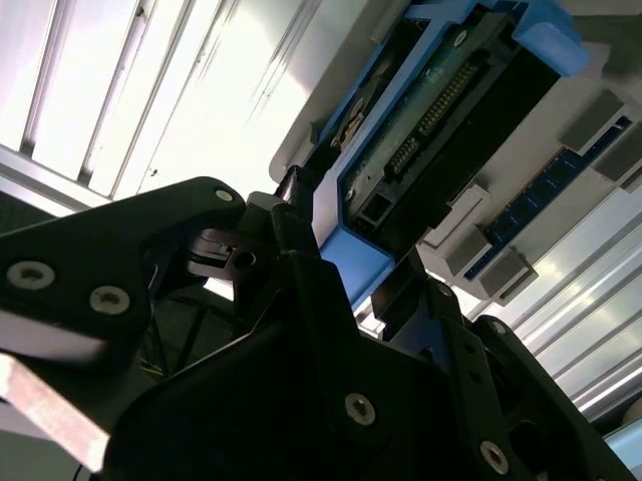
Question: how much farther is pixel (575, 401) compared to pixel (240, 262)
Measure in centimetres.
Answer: 29.0 cm.

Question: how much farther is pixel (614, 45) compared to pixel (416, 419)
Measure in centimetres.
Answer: 4.5 cm.

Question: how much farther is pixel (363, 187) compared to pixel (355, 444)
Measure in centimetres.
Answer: 6.4 cm.

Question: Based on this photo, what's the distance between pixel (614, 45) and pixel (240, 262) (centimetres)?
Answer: 12.9 cm.

